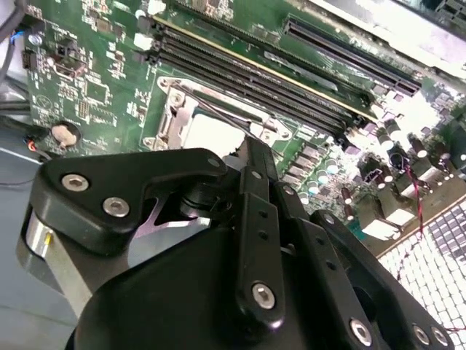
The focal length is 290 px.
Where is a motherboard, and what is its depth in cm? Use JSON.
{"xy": [146, 76], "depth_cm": 19.9}
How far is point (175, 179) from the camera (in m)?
0.097
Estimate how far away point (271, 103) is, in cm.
19.5
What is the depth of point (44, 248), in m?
0.077
